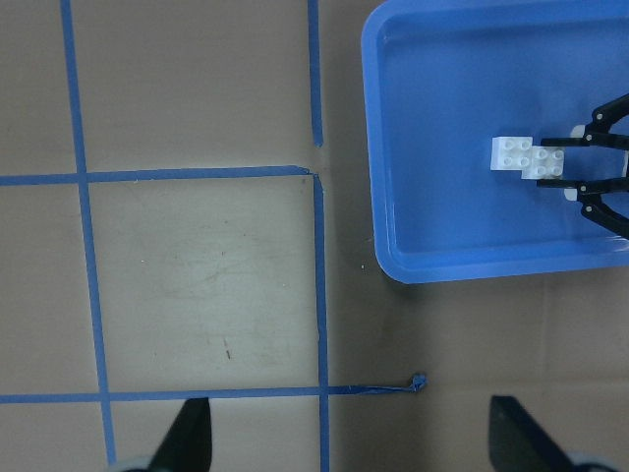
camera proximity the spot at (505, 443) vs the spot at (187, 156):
spot at (505, 443)
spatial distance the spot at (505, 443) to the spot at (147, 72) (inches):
17.6
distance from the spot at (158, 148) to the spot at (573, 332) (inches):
18.8
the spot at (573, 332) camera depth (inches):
19.3
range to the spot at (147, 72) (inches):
17.7
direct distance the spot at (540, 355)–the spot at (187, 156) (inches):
16.9
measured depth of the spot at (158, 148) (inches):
18.2
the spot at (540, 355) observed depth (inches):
19.5
